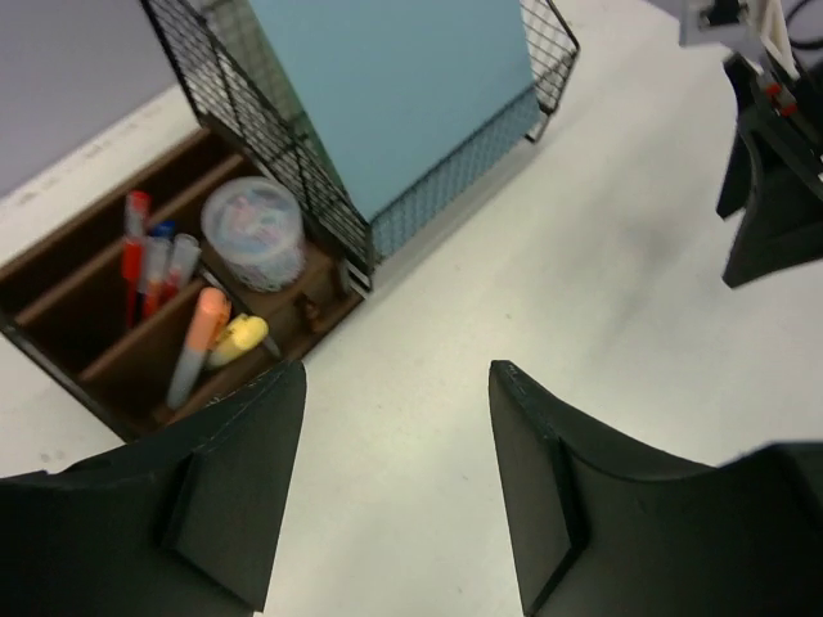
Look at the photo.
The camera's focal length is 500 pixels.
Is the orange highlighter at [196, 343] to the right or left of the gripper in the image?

Left.

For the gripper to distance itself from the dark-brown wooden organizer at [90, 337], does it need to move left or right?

Right.

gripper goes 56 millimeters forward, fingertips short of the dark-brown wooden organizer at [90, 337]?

Yes.

